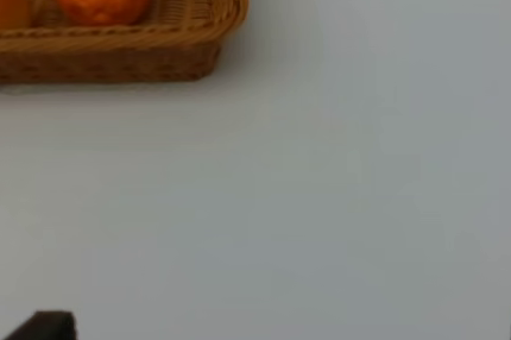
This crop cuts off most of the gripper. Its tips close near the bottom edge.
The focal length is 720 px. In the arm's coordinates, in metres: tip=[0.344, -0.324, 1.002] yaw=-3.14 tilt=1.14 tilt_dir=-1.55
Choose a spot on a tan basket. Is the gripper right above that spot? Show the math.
Tan basket: at (70, 51)
Going straight down, the gripper lands: below the picture
Offset right in the picture ≈ -0.133 m
Offset up in the picture ≈ 0.324 m
Picture right, in the arm's axes = (cos(yaw), sin(yaw)) = (cos(-3.14), sin(-3.14)) = (-1.000, -0.002)
Picture up, in the arm's axes = (-sin(yaw), cos(yaw)) = (0.002, -1.000)
Move = offset right · picture right + offset up · picture up = -0.133 · (-1.000, -0.002) + 0.324 · (0.002, -1.000) = (0.134, -0.324) m
Goal = tip + move = (0.344, -0.324) + (0.134, -0.324) = (0.478, -0.648) m
Length of the move = √(0.134² + (-0.324)²) = 0.351 m
Lined up (within 0.02 m)? 0.351 ≥ 0.02, so no
